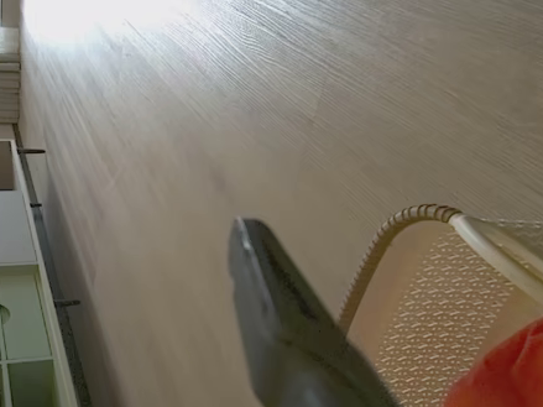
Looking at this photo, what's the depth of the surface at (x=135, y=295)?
The surface at (x=135, y=295) sits about 1.58 m away.
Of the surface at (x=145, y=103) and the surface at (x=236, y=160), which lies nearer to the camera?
The surface at (x=236, y=160) is the nearer one.
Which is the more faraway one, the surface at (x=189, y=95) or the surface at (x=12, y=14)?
The surface at (x=12, y=14), I'd say.
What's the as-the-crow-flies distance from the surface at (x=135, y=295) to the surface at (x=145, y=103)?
It comes to 0.50 m.
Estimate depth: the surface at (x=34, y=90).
3.04 m.
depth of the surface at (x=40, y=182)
Roughly 2.88 m from the viewpoint.
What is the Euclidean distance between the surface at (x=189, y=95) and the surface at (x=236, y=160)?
approx 0.22 m
